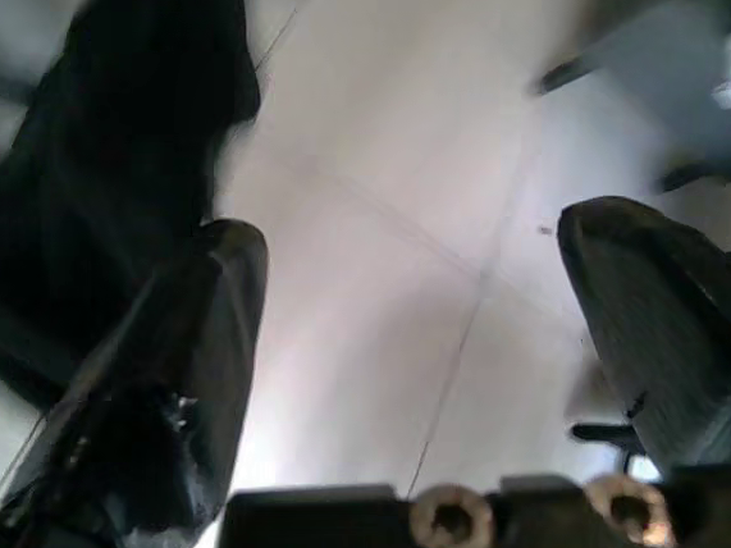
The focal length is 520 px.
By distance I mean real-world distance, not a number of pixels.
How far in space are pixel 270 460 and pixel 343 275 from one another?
0.325 metres

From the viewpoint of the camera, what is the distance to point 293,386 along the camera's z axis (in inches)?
32.95

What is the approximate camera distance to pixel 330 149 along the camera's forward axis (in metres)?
0.927

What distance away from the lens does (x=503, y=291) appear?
1008mm

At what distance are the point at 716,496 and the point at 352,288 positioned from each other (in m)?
0.848

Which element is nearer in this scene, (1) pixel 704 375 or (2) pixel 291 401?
(1) pixel 704 375

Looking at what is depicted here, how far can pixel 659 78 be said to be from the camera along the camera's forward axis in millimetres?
935

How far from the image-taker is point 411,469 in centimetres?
88.0

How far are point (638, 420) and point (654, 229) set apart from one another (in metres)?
0.030

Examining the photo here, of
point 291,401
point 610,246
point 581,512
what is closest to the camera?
point 581,512

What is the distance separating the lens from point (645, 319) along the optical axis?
0.235 ft

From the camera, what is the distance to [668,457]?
7.1 cm

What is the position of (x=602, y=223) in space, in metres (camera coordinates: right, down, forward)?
(0.040, -0.009, 0.085)

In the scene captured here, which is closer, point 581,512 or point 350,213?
point 581,512

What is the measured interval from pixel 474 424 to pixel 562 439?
20.6 centimetres

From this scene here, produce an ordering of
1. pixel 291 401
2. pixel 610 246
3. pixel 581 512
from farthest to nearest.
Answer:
pixel 291 401 → pixel 610 246 → pixel 581 512

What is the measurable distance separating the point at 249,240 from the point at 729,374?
71mm

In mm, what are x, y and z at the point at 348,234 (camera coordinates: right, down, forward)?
(-32, -71, 910)

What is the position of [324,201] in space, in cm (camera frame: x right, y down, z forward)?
(-7.5, -13.0, 90.5)

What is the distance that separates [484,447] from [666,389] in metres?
0.930

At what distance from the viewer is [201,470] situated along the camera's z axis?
0.225 ft

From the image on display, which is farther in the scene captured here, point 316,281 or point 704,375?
point 316,281

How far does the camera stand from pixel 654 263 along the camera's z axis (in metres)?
0.069
